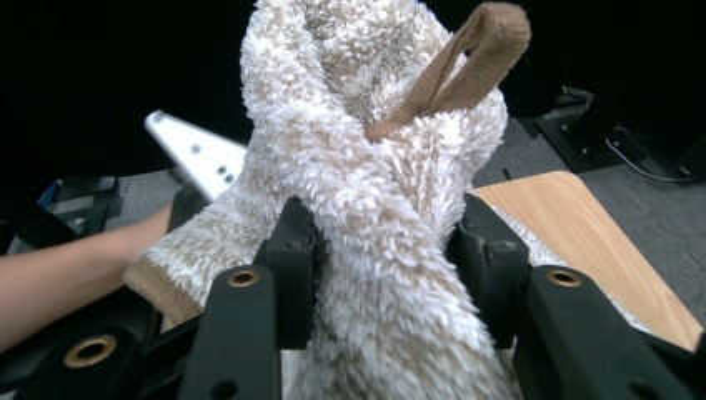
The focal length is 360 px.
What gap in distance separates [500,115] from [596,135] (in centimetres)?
161.1

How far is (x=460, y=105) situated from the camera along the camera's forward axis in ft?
0.293

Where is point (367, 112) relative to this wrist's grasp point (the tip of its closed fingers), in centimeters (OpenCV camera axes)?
(-0.4, -3.5, 0.5)

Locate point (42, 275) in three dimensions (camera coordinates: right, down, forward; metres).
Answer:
(-0.271, 0.067, 0.315)

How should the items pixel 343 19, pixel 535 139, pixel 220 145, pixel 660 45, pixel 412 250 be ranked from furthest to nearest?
1. pixel 535 139
2. pixel 660 45
3. pixel 220 145
4. pixel 343 19
5. pixel 412 250

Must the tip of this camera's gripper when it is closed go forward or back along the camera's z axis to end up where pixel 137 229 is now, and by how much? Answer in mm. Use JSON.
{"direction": "forward", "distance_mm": 196}

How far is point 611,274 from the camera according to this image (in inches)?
17.42

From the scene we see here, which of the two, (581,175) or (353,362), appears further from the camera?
(581,175)

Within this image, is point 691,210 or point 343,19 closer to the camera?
point 343,19

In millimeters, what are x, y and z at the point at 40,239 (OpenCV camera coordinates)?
(-1064, 135, 1228)

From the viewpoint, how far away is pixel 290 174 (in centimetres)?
8.4

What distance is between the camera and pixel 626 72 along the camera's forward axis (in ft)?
3.845

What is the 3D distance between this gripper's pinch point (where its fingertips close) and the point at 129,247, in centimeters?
28.1

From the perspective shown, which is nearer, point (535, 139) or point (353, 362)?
point (353, 362)

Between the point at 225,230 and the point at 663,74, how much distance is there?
61.52 inches

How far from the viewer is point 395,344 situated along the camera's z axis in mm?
67

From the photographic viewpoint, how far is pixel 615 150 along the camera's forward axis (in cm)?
137.7

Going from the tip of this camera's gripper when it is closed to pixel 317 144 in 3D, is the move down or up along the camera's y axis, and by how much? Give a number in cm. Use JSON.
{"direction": "up", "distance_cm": 1.9}

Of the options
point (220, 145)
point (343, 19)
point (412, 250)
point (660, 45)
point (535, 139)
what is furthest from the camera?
point (535, 139)

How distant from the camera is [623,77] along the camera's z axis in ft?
3.895

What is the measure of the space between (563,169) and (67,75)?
166.0 centimetres

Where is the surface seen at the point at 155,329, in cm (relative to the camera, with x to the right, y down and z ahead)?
(-19.9, 13.2, 36.5)

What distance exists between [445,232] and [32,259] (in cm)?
39.0

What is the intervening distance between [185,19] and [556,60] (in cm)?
117.6

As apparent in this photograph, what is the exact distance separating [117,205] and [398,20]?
1.576 metres

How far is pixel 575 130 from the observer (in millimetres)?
1462

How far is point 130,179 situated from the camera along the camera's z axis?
1.459m
